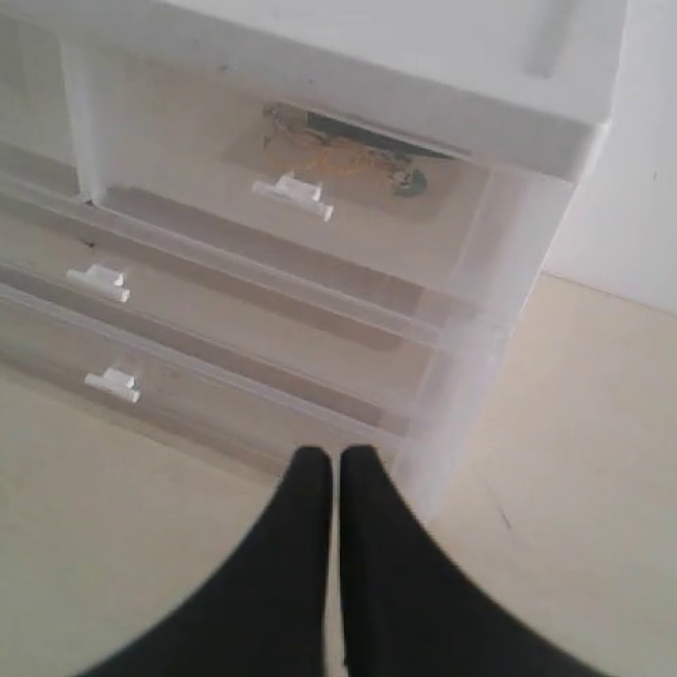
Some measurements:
Which side of the fingers is the tab handle at [294, 195] on, and how far over, in cm? Reply in plain English.
Answer: From here, 1.8 cm left.
The tab handle at [294, 195] relative to the end effector axis, up/down, as seen from the wrist camera, in cm? Reply in plain English.
Answer: Around 2.1 cm up, I think.
the depth at the tab handle at [294, 195], in cm? Reply in plain English.
Answer: Maybe 26.5 cm.
